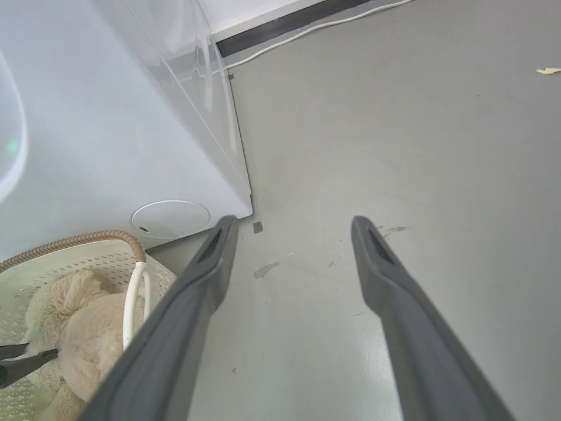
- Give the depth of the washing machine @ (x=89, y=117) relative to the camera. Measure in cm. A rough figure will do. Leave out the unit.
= 27
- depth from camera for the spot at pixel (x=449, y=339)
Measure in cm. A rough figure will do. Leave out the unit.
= 7
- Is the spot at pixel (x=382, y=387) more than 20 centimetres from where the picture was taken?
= Yes
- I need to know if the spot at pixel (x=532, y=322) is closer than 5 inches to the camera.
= No
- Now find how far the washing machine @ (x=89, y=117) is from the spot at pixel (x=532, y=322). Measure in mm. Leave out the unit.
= 550
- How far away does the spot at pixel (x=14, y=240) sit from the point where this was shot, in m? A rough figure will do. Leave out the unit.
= 0.40
